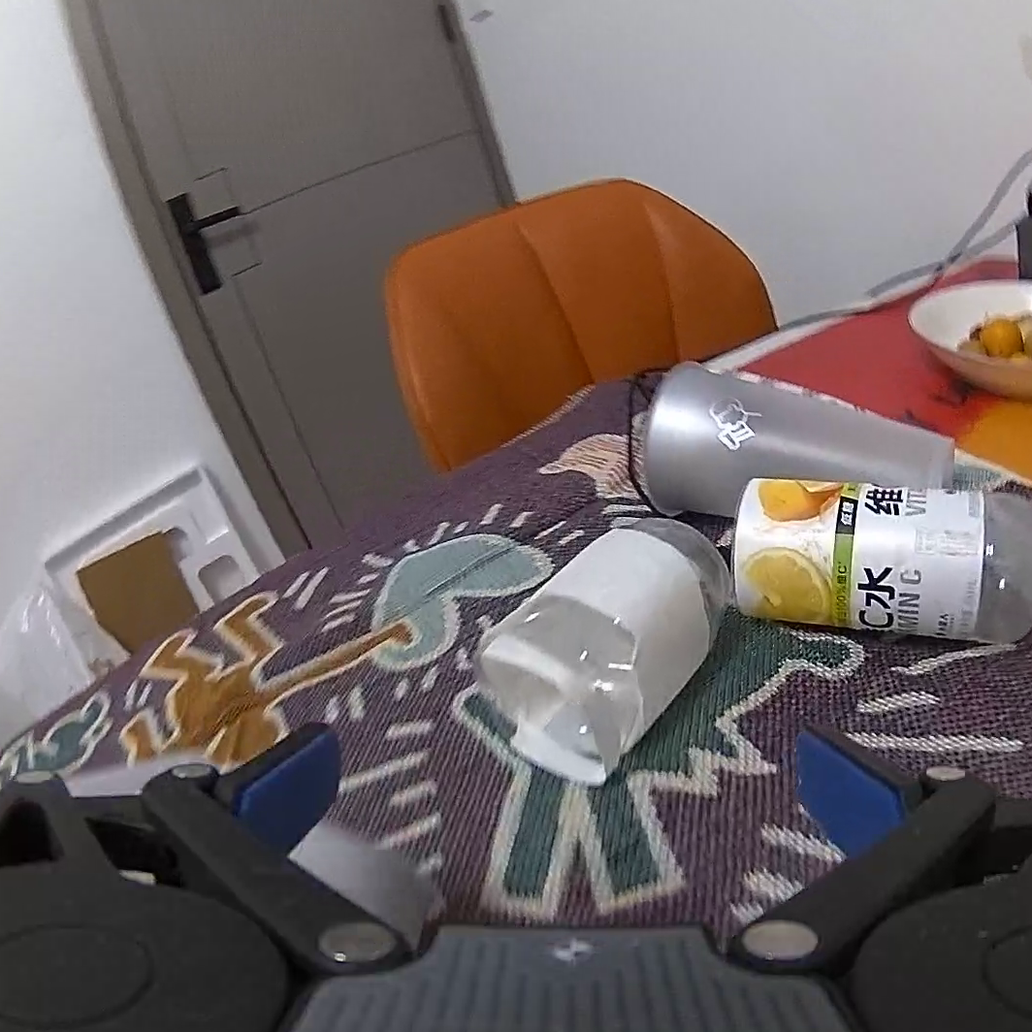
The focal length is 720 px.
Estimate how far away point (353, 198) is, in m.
1.447
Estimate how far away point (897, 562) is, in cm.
25.7
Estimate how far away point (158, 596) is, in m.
1.454
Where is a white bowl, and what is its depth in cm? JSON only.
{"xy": [946, 315], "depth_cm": 51.2}
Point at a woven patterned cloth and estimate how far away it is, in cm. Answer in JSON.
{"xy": [364, 635], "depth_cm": 39.6}
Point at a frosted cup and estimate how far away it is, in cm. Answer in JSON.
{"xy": [590, 661], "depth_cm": 24.8}
